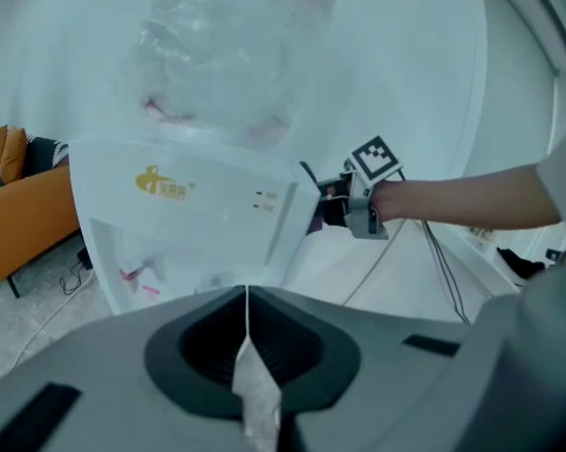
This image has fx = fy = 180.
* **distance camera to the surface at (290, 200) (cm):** 15.7
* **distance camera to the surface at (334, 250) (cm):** 71.2
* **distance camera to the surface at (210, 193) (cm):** 14.9
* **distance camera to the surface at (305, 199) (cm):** 15.8
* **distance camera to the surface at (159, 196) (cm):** 14.4
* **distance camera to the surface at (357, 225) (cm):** 28.9
